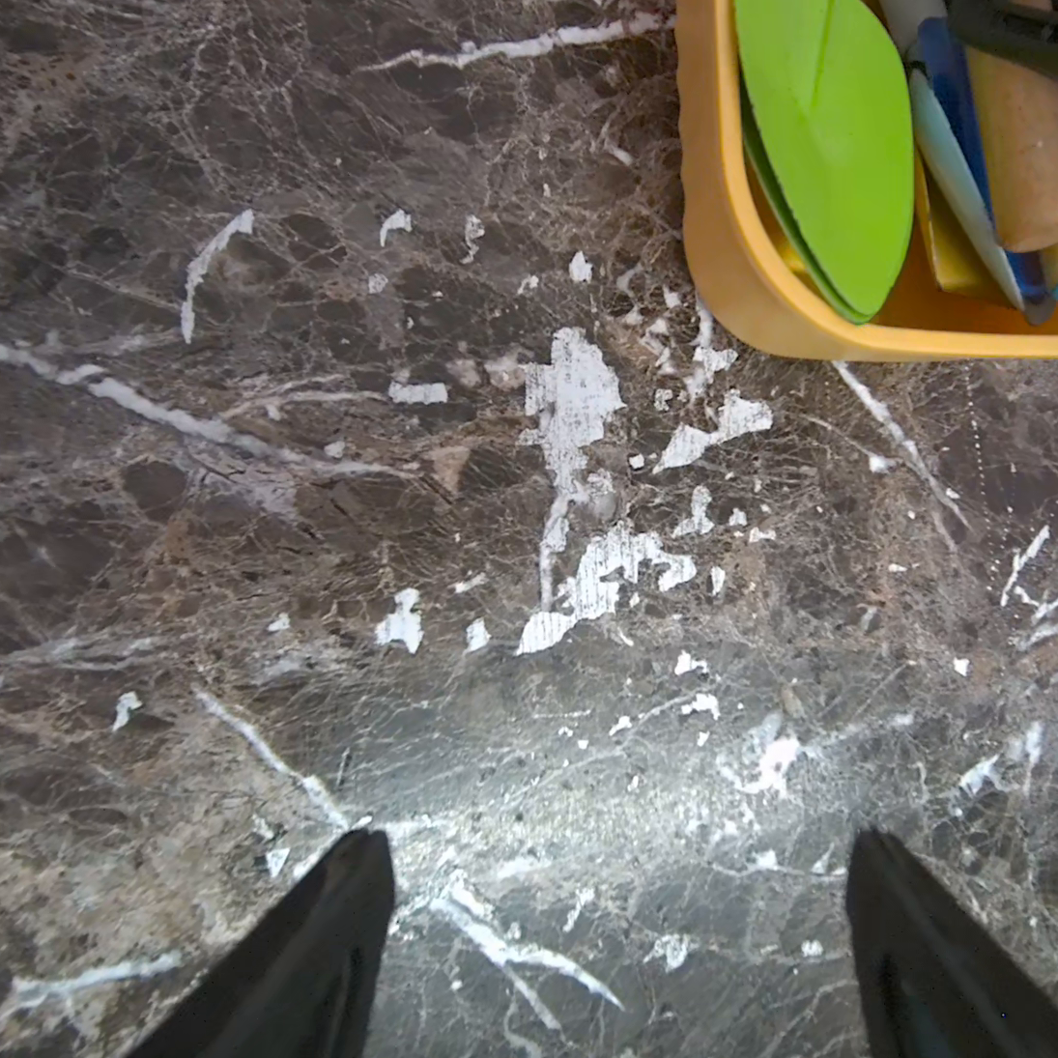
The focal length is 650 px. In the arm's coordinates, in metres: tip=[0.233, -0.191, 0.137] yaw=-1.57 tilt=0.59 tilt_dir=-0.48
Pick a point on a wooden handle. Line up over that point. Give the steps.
Wooden handle: at (1021, 103)
Going straight down, the gripper lands at: (510, 679)
Error right in the picture ~ 0.134 m
Error up in the picture ~ 0.158 m
Picture right, in the arm's axes = (cos(yaw), sin(yaw)) = (cos(-1.57), sin(-1.57)) = (0.001, -1.000)
Picture up, in the arm's axes = (-sin(yaw), cos(yaw)) = (1.000, 0.001)
Move = error right * picture right + error up * picture up = 0.134 * (0.001, -1.000) + 0.158 * (1.000, 0.001) = (0.158, -0.134) m
New position = tip + move = (0.233, -0.191) + (0.158, -0.134) = (0.391, -0.325) m
Length of the move = sqrt(0.158**2 + (-0.134)**2) = 0.207 m
Lined up already (within 0.02 m)? 0.207 >= 0.02, so no
